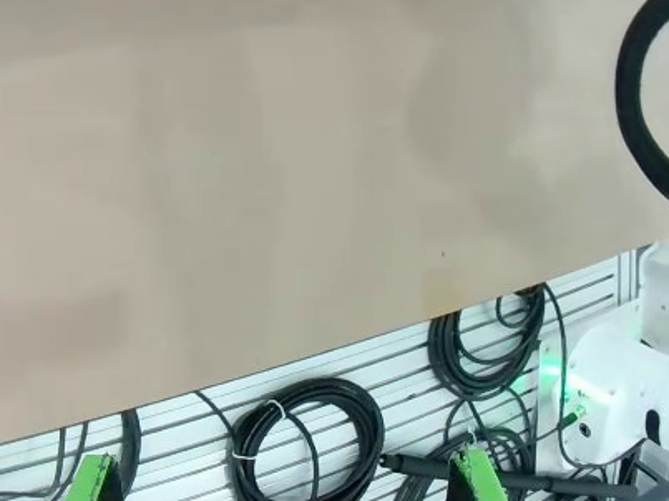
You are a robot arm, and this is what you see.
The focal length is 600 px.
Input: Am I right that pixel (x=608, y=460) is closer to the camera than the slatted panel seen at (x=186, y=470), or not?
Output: no
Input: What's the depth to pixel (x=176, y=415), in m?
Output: It's roughly 0.556 m from the lens.
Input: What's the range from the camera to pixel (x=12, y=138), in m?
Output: Estimated at 0.333 m.
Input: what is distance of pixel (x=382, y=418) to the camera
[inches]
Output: 25.7 in.
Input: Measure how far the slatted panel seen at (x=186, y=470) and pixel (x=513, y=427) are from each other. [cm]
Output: They're about 44.8 cm apart.
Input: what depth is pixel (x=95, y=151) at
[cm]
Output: Depth: 35.9 cm.
